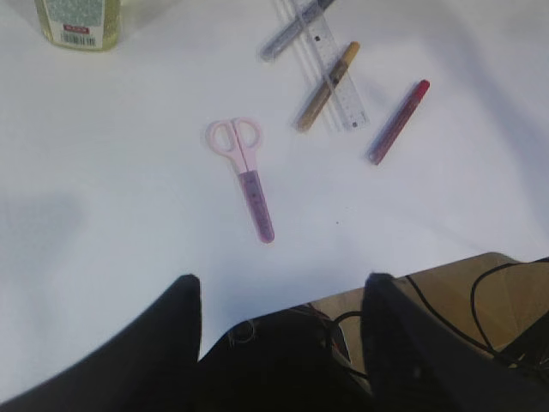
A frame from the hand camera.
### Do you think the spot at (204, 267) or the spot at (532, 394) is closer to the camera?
the spot at (532, 394)

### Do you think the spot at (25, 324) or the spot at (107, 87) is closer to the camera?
the spot at (25, 324)

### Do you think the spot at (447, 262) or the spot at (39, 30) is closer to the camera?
the spot at (39, 30)

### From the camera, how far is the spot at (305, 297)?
39.8 cm

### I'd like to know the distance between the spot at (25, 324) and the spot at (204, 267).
13.8 cm

